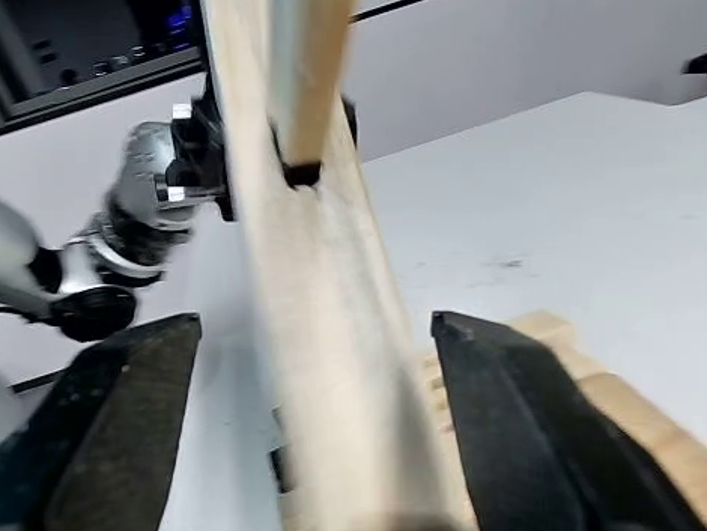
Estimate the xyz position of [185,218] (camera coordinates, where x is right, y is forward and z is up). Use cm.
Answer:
(-13.4, 36.4, 3.7)

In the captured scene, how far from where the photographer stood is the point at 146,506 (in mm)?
70

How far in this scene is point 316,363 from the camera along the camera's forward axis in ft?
0.34

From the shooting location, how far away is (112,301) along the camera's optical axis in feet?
1.30

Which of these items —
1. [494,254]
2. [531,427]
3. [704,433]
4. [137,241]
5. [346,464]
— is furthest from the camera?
[494,254]

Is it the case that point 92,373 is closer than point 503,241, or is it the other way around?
point 92,373

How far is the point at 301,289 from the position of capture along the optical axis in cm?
11.1

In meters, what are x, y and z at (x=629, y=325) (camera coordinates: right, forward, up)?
(0.218, 0.369, -0.048)

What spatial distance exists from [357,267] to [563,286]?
36.9cm

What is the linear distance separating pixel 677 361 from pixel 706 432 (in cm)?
6.2

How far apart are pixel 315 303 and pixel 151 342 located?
42 millimetres

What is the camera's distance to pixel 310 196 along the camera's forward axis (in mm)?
123

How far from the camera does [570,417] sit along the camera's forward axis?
0.06 m

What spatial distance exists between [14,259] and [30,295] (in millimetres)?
33

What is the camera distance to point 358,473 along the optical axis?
9.1cm

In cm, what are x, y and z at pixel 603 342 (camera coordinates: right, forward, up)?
(19.5, 36.1, -6.0)

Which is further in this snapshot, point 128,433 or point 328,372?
point 328,372

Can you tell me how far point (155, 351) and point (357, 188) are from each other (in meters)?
0.07

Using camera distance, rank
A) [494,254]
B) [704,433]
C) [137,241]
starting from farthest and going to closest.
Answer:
[494,254] → [137,241] → [704,433]

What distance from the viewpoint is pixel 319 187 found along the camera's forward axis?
4.94 inches

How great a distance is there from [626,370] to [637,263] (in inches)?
5.56

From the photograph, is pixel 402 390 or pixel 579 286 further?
pixel 579 286

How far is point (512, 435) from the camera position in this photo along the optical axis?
0.215 feet
